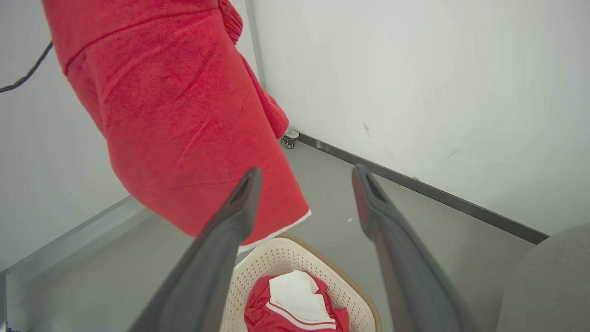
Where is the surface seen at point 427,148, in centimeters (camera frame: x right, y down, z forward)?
(38.9, -4.4, 66.8)

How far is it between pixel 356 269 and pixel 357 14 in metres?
0.689

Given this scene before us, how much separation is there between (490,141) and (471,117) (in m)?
0.074

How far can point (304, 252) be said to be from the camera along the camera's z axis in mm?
506

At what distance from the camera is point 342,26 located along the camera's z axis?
66.5 cm

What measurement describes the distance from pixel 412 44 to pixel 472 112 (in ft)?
0.722

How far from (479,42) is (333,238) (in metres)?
0.593

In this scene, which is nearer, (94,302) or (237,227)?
(237,227)

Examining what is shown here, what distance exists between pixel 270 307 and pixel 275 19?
2.950 feet

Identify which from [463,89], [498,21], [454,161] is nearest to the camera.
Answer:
[498,21]

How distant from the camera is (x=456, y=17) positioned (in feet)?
1.546

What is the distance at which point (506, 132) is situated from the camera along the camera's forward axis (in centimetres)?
51.1

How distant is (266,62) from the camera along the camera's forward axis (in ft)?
2.976

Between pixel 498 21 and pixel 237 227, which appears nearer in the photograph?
pixel 237 227

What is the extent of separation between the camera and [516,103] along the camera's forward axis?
1.546 feet

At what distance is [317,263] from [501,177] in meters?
0.512

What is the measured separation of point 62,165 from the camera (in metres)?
0.630

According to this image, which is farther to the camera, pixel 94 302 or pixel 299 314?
pixel 94 302

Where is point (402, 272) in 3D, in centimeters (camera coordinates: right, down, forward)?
(3.0, 3.0, 6.3)

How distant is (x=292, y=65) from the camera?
2.877 ft

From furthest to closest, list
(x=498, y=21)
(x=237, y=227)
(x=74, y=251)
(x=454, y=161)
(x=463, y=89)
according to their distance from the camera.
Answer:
(x=74, y=251) → (x=454, y=161) → (x=463, y=89) → (x=498, y=21) → (x=237, y=227)

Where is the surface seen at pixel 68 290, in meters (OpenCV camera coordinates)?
(-0.685, 0.385, 0.644)

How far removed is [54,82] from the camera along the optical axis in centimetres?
54.6
